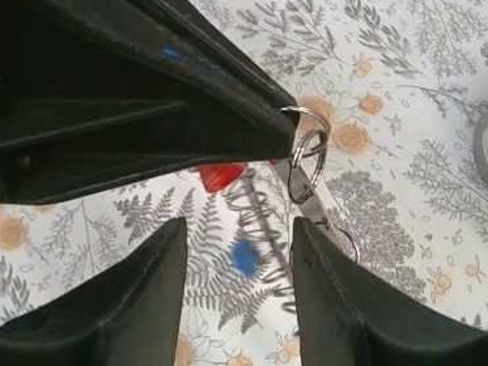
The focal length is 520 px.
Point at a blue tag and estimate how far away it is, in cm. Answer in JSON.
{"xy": [244, 255], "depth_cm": 42.9}
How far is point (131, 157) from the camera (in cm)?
14.3
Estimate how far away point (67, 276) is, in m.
0.431
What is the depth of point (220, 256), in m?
0.430
